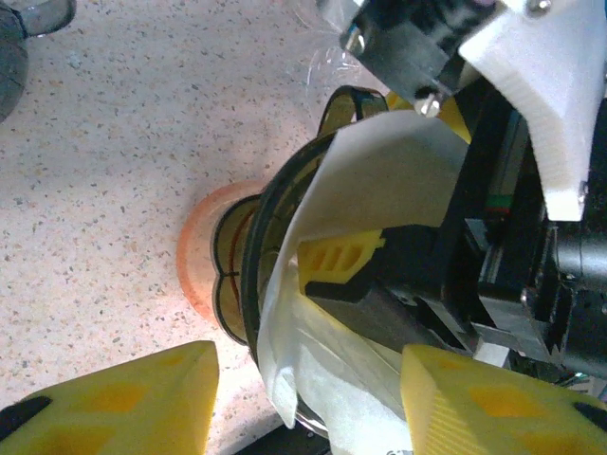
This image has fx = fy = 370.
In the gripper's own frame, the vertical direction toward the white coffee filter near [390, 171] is up.
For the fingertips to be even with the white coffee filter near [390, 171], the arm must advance 0.045 metres.
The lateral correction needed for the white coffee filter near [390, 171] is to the right.
